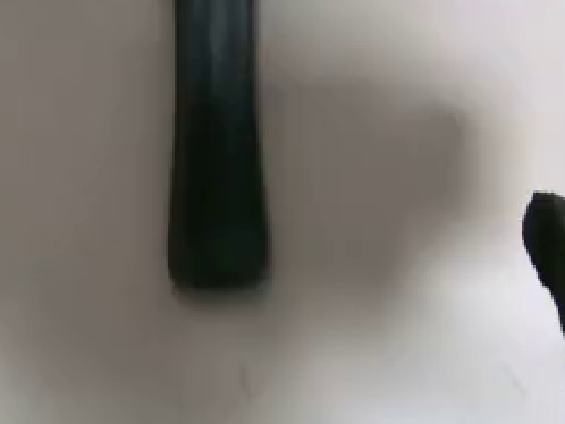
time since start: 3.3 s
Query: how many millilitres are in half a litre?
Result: 500 millilitres
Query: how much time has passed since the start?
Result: it's been 3.3 seconds since the start.
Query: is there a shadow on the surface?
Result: yes, there's a soft grey shadow on it.
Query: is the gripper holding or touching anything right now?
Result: it doesn't look like it's holding or touching anything in view.
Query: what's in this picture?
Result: a blurry close-up of a long dark object with a rounded end over a pale surface, with a soft shadow beside it and a black tip at the right edge.
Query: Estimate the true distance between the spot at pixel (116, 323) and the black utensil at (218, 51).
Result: about 6.1 centimetres
